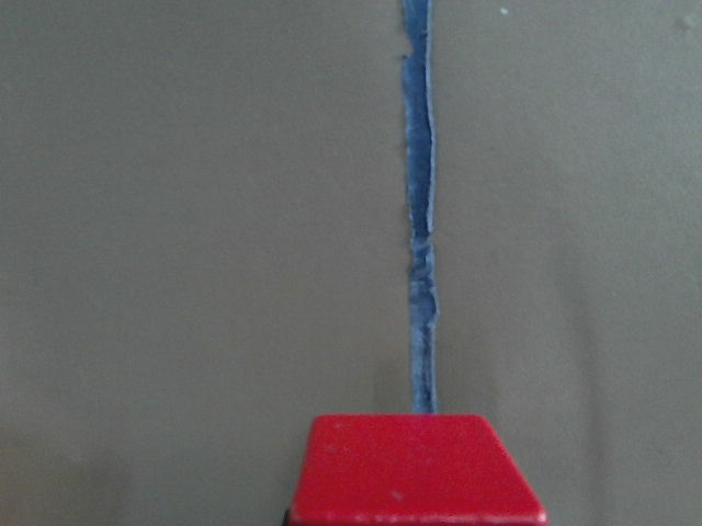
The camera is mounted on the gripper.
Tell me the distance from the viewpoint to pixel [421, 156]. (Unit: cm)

approximately 15.7 centimeters

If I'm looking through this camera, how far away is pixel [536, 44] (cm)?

approximately 15.4 centimeters

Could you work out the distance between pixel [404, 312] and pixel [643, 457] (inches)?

approximately 3.6 inches

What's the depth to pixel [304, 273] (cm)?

approximately 16.0 centimeters

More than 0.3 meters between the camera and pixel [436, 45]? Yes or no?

no

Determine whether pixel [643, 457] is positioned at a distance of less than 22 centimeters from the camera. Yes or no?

yes

